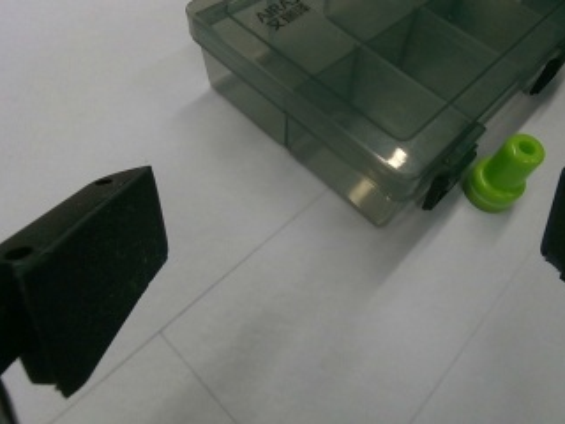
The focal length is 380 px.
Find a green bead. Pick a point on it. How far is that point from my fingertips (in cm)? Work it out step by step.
Where the fingertips would meet: at (345, 195), depth: about 10.8 cm
Green bead: at (495, 181), depth: about 18.1 cm
Ahead = object depth - fingertip depth = 18.1 - 10.8 = 7.3 cm
Right of the fingertips: about 7.4 cm
Down from the fingertips: about -1.0 cm
Distance = sqrt(ahead^2 + right^2 + down^2) = sqrt(7.3^2 + 7.4^2 + (-1.0)^2) = 10.4 cm
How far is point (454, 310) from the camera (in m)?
0.168
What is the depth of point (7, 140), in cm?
18.4
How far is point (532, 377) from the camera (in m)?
0.157
